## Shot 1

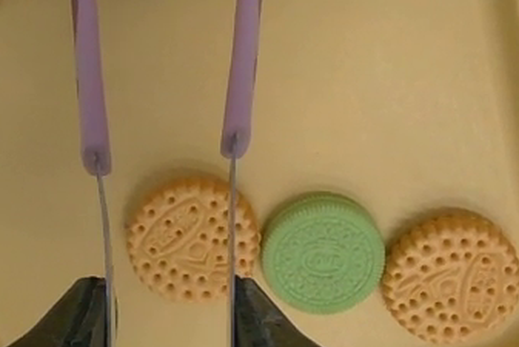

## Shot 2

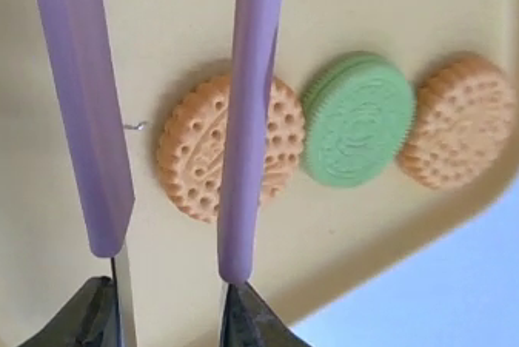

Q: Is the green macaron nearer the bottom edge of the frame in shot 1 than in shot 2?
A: yes
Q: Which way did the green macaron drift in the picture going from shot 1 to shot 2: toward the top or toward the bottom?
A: toward the top
